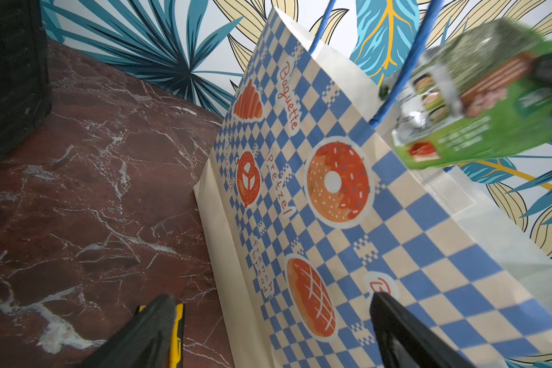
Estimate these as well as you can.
- Align with the bag at <331, 225>: left or right?
- right
- Is the bag at <331, 225> still farther away than 5.9cm along the line the tool tip is pointing? (yes/no)
- no
- How much higher or lower than the tool line is the bag at <331, 225>, as seen by the wrist camera?
- up: 0.9cm
